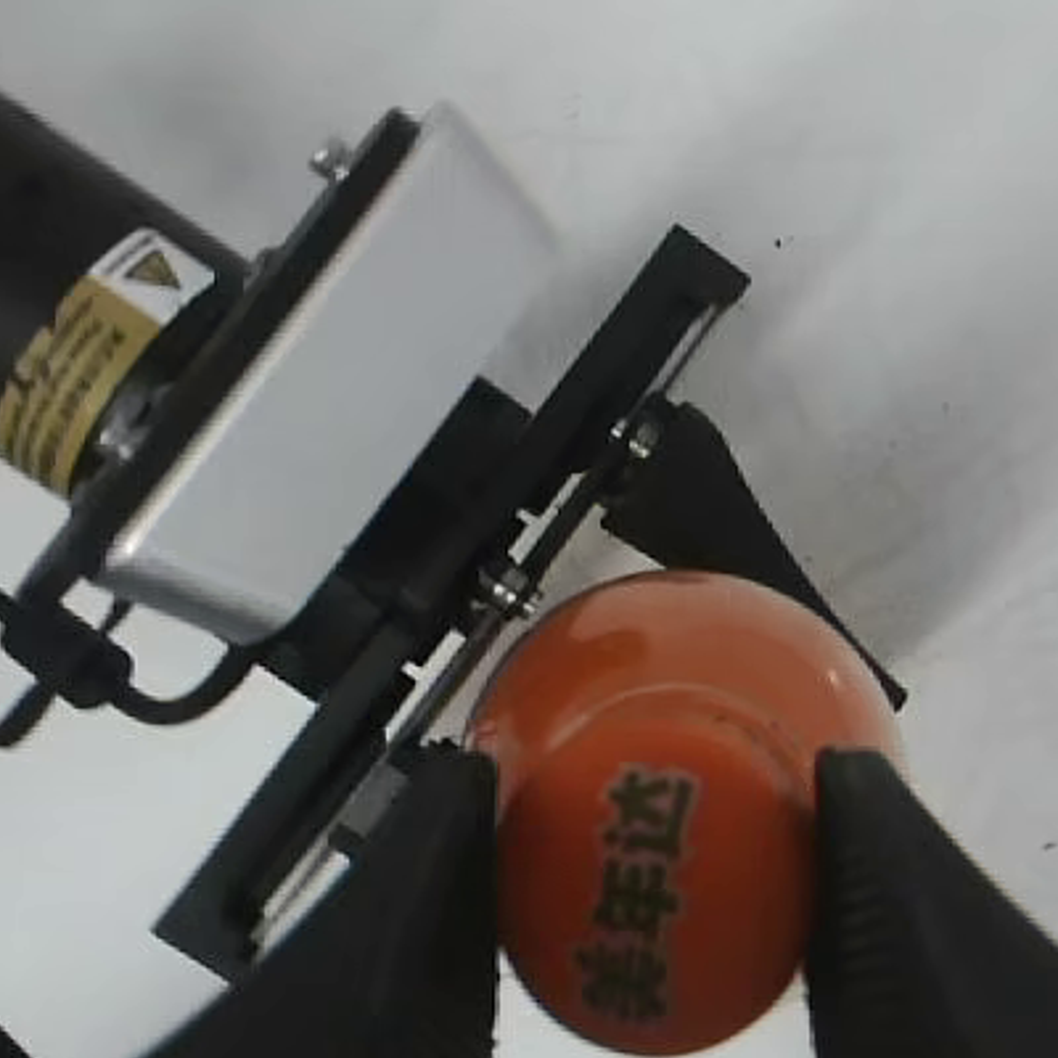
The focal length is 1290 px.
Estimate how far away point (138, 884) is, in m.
0.352
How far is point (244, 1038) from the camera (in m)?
0.076
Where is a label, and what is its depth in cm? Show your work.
Pixel: (75, 363)
Edges: (17, 464), (169, 241)
Size in the image = √((169 − 17)² + (464 − 241)²) = 270 px
True size ≈ 4.6 cm
Depth = focal length × true size / size in the image = 1290 × 4.6 / 270 = 22.0 cm
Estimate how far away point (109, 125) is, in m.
0.363
